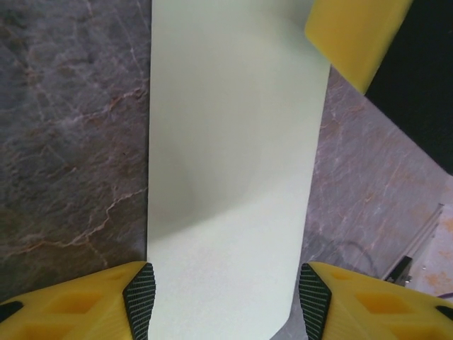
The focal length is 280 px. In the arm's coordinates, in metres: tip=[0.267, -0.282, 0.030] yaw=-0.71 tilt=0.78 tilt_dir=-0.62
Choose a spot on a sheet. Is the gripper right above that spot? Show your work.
Sheet: at (233, 178)
Where the gripper would land: (192, 248)
Gap right in the picture ≈ 0.022 m
Gap up in the picture ≈ 0.022 m
Picture right, in the arm's axes = (cos(yaw), sin(yaw)) = (cos(-0.71), sin(-0.71)) = (0.758, -0.652)
Picture up, in the arm's axes = (-sin(yaw), cos(yaw)) = (0.652, 0.758)
Move = gap right × picture right + gap up × picture up = 0.022 × (0.758, -0.652) + 0.022 × (0.652, 0.758) = (0.031, 0.002) m
New position = tip + move = (0.267, -0.282) + (0.031, 0.002) = (0.298, -0.280) m
Distance to move = √(0.031² + 0.002²) = 0.031 m
Lined up (within 0.02 m)? 0.031 ≥ 0.02, so no
